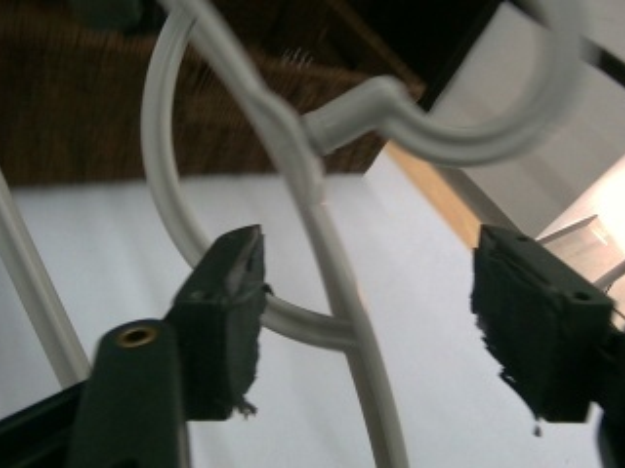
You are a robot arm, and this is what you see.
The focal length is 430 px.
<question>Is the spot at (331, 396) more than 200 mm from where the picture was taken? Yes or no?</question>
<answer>Yes.</answer>
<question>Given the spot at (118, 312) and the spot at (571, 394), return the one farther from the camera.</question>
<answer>That's the spot at (118, 312).</answer>
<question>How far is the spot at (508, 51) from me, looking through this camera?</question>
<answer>1692 mm or so.</answer>
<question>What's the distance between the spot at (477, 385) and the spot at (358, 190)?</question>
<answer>224 mm</answer>
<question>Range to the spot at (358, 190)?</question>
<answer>457 mm from the camera.</answer>
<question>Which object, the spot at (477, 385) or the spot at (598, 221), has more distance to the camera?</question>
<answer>The spot at (598, 221) is further away.</answer>
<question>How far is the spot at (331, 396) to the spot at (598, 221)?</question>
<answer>It comes to 2703 mm.</answer>
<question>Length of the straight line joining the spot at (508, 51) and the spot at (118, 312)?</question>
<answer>That's roughly 1875 mm.</answer>
